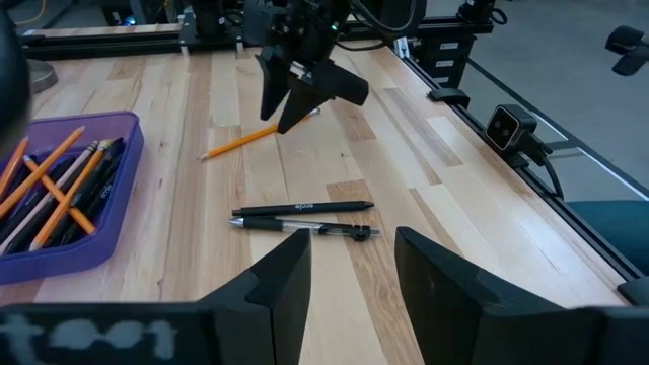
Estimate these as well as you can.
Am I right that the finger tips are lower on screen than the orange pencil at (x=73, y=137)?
Yes.
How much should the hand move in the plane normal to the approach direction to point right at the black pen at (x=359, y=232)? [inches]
Go 0.8 in to the right and 3.7 in down.
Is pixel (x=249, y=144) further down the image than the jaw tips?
No.
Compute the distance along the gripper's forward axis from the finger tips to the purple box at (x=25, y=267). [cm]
12.4 cm along the approach axis.
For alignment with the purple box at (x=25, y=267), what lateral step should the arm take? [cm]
Roughly 25.0 cm to the left.
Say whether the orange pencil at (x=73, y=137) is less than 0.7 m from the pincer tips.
Yes.
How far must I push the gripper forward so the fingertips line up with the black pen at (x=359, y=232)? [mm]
182 mm in the pointing direction.
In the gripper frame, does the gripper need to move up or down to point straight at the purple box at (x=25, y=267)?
It's down in the gripper's frame.
